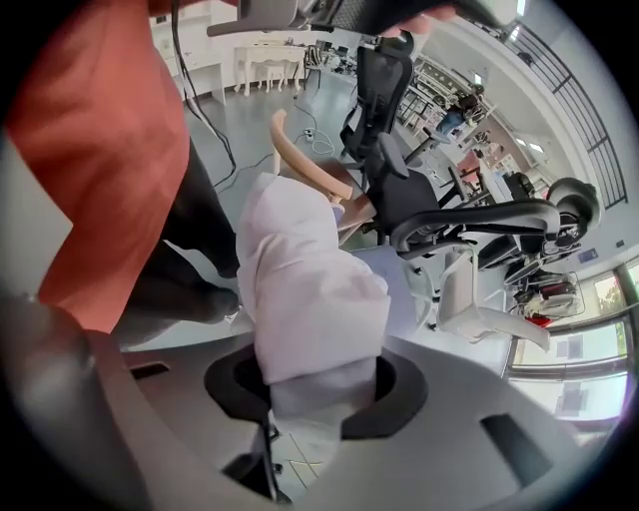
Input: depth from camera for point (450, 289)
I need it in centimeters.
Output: 65.2 centimetres.
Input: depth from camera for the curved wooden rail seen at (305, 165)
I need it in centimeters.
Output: 31.5 centimetres.
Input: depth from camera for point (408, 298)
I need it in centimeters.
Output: 55.2 centimetres.
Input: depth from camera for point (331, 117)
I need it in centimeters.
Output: 167.0 centimetres.
